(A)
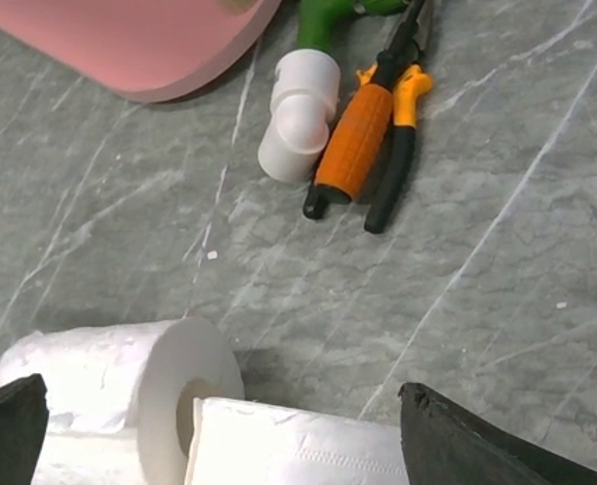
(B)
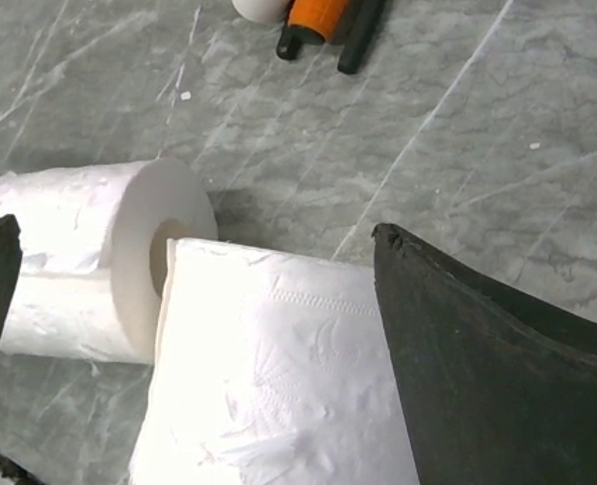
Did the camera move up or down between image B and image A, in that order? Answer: up
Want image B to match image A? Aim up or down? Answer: up
